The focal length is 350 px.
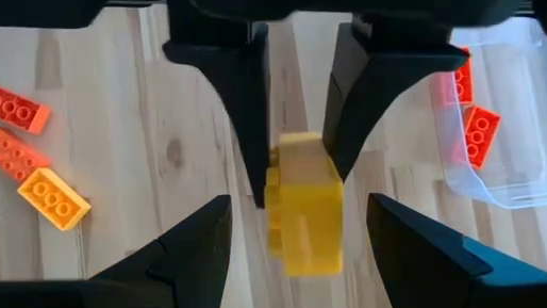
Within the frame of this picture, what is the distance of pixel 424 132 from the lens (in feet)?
1.345

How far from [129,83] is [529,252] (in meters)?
0.505

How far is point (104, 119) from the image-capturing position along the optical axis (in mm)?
389

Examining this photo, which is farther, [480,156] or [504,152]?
[504,152]

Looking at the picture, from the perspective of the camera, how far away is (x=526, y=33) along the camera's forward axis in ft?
1.397

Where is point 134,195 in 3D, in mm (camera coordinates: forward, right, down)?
(384, -155, 46)

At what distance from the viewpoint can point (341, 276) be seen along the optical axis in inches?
15.40

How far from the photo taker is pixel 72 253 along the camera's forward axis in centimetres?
37.4

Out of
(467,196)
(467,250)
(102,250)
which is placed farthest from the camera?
(467,196)

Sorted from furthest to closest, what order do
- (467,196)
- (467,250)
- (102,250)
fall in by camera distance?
1. (467,196)
2. (102,250)
3. (467,250)

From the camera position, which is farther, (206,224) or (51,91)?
(51,91)

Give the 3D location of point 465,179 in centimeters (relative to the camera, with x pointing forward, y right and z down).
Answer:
(38.4, 21.3, 2.8)

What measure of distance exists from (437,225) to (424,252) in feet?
0.042

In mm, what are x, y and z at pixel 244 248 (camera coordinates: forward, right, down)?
(387, -33, 106)

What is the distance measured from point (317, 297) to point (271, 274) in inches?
2.26

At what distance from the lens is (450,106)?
37.3cm

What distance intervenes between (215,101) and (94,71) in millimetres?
145

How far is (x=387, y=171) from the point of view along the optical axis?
404 mm

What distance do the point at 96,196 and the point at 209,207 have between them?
0.339 meters

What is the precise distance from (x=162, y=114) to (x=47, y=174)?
13.5 centimetres

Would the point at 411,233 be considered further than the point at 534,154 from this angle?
No

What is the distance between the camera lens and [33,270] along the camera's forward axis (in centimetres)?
37.0

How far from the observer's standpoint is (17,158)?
36.4 centimetres
